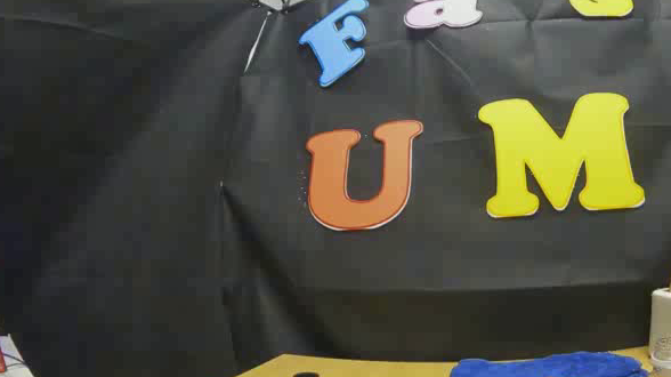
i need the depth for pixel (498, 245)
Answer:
26.7 inches
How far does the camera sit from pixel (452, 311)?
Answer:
27.1 inches
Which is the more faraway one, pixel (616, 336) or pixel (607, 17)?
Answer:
pixel (607, 17)
